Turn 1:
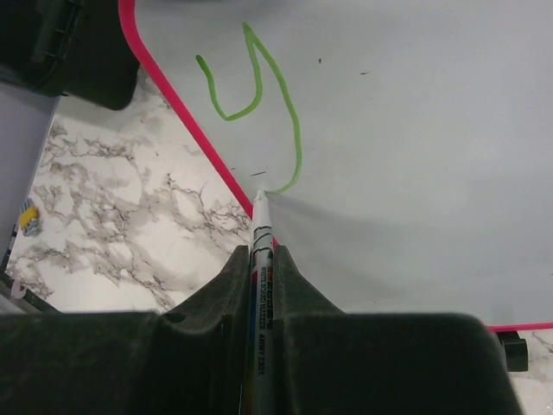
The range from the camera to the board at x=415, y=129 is 14.8 centimetres.
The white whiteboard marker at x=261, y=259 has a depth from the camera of 12.0 centimetres.
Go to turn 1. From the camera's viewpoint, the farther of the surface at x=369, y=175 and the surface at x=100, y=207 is the surface at x=100, y=207.
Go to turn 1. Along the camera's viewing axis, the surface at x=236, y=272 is 10.6 centimetres out.
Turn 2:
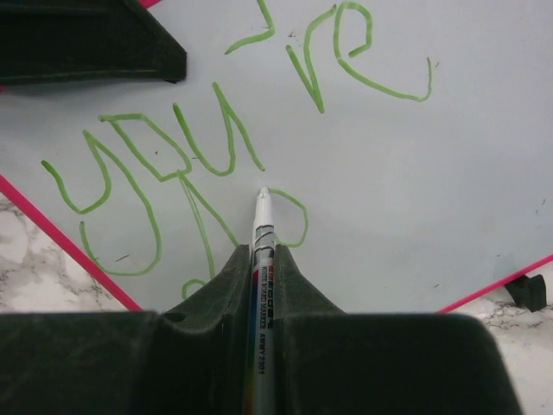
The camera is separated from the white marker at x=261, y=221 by 15.9 centimetres.
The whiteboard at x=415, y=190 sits 20.9 centimetres from the camera.
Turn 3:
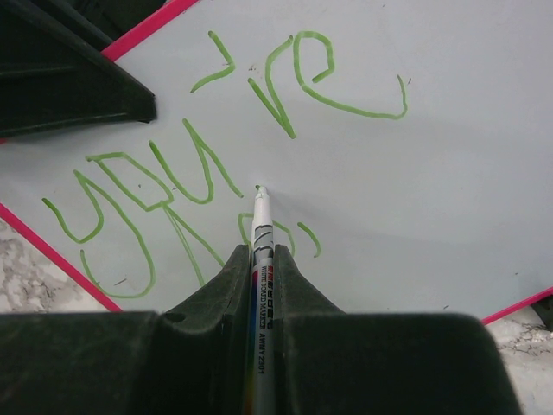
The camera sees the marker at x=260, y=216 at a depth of 16.3 centimetres.
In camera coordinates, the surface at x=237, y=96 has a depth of 16.5 centimetres.
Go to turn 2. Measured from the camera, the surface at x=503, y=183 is 22.3 centimetres away.
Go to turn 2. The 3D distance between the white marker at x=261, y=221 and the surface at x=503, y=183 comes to 17.1 centimetres.
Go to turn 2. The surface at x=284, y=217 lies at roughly 19.9 centimetres from the camera.
